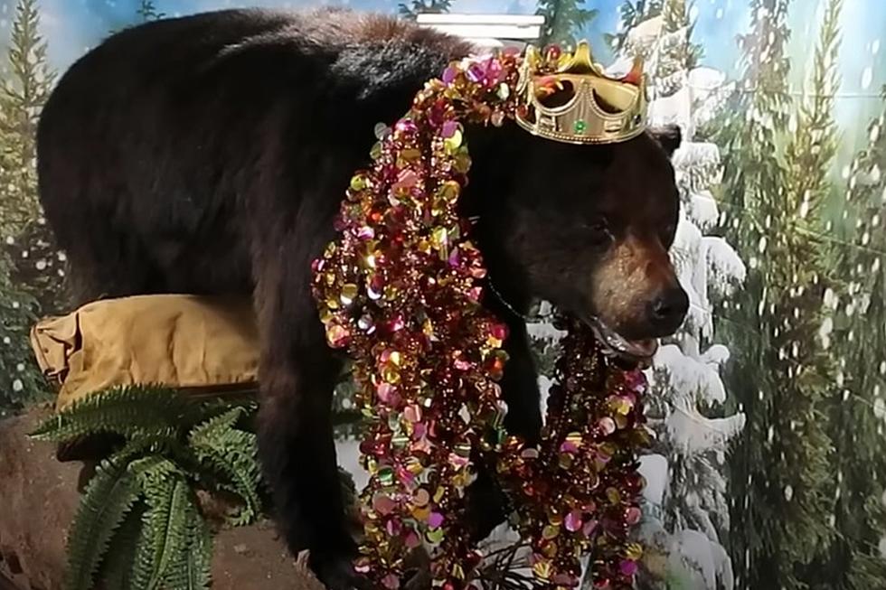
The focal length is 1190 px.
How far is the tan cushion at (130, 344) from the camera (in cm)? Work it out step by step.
Opposite edges: (36, 360), (256, 330)
Real size: about 34.5 cm
Size in pixels = sqrt((256 - 36)^2 + (360 - 330)^2) = 222 px
Depth = focal length * real size / size in pixels = 1190 * 34.5 / 222 = 184.9 cm
